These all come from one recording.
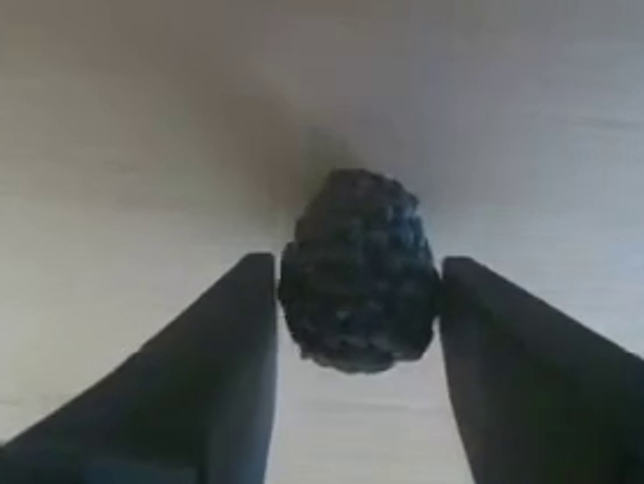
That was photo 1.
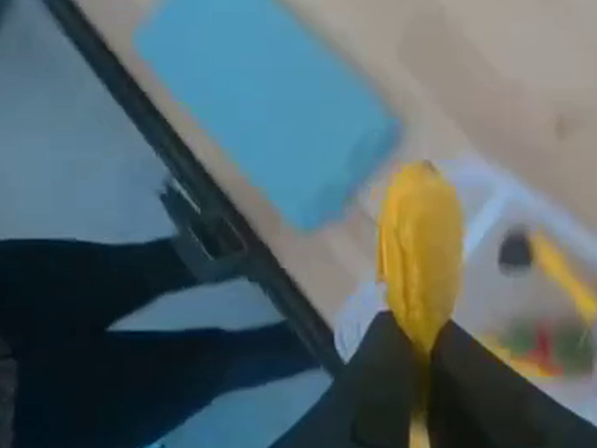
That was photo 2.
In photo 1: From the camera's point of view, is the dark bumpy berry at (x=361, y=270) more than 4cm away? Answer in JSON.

{"value": true}

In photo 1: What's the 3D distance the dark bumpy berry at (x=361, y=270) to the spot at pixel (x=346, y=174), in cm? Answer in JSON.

{"value_cm": 1.6}

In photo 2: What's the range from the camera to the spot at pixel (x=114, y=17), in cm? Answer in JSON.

{"value_cm": 52.5}

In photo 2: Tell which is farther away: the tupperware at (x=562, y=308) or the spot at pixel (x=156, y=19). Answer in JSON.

{"value": "spot at pixel (x=156, y=19)"}

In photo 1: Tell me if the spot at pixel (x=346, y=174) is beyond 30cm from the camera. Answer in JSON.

{"value": false}

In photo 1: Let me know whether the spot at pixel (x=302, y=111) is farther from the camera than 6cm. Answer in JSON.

{"value": true}

